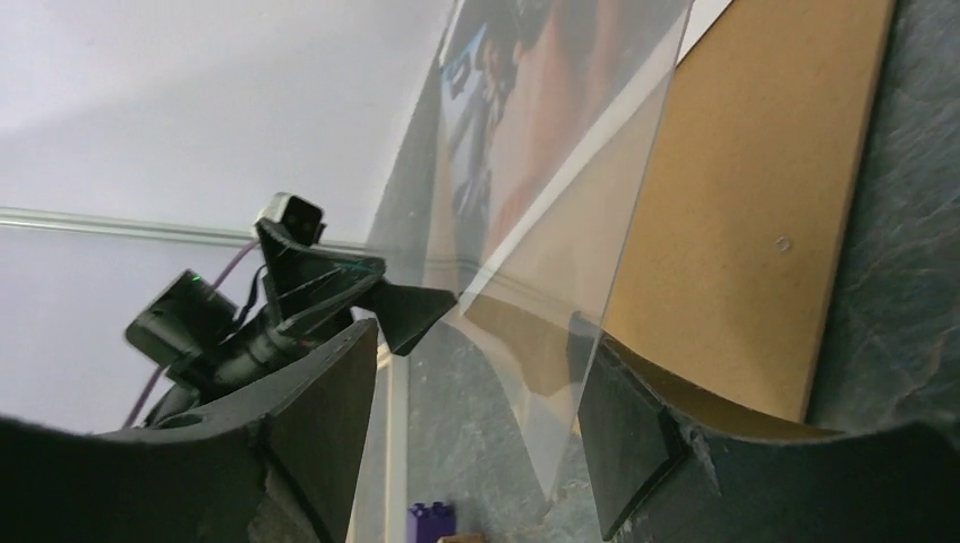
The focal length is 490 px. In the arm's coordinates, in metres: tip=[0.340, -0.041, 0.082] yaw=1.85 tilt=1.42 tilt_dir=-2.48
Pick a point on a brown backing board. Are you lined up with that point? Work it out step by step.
Brown backing board: pixel (725, 279)
Going straight down, the gripper lands at: (666, 341)
Error right in the picture ≈ 0.029 m
Error up in the picture ≈ 0.015 m
Picture right, in the arm's axes = (cos(yaw), sin(yaw)) = (cos(1.85), sin(1.85)) = (-0.276, 0.961)
Picture up, in the arm's axes = (-sin(yaw), cos(yaw)) = (-0.961, -0.276)
Move = error right * picture right + error up * picture up = 0.029 * (-0.276, 0.961) + 0.015 * (-0.961, -0.276) = (-0.022, 0.024) m
Target = tip + move = (0.340, -0.041) + (-0.022, 0.024) = (0.318, -0.017) m
Length of the move = sqrt((-0.022)^2 + 0.024^2) = 0.033 m
Lined up (within 0.02 m)? 0.033 >= 0.02, so no
